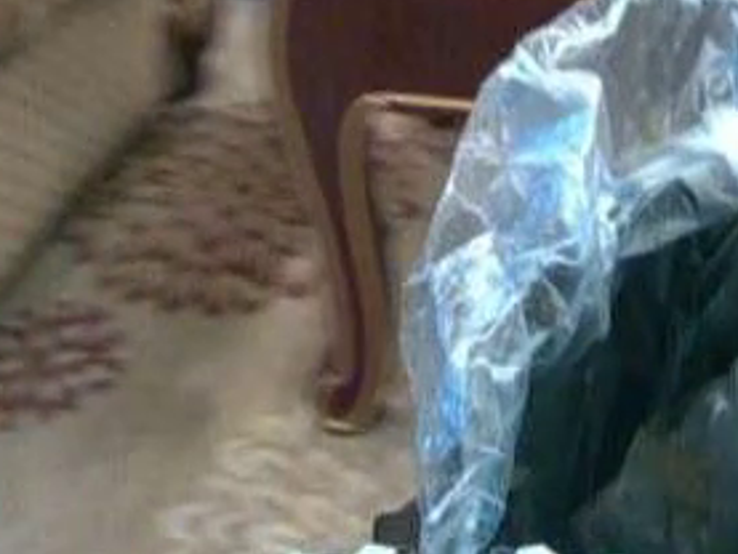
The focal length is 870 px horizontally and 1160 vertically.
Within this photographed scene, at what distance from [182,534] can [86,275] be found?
0.456m

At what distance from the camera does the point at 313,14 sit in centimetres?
82.9

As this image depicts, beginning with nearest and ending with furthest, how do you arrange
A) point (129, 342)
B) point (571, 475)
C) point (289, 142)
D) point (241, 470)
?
point (571, 475) → point (289, 142) → point (241, 470) → point (129, 342)

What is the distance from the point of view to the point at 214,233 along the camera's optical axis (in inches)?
52.44

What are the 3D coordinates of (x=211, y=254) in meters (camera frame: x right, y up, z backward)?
(-0.233, 0.026, -1.293)

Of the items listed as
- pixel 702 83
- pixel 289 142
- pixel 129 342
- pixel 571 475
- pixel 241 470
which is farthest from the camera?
pixel 129 342

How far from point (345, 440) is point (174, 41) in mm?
771

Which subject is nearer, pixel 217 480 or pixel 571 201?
pixel 571 201

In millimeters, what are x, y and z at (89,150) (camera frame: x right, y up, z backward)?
(-427, 146, -1331)

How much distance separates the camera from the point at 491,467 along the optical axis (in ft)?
0.530

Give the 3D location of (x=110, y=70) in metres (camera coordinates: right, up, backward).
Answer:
(-0.402, 0.242, -1.352)

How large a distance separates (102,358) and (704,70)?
3.302 ft

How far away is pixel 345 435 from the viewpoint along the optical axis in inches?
40.02

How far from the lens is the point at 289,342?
1141mm

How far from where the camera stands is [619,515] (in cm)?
20.0

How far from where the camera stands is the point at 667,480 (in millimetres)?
202

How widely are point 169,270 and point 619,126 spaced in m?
1.106

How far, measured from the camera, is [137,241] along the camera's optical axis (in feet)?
4.334

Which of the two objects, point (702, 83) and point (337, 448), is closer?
point (702, 83)

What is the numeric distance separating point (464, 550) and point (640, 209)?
77 mm

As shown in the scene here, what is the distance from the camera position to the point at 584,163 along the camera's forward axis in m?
0.195

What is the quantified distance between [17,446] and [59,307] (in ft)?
0.737

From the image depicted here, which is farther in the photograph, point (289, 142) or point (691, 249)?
point (289, 142)
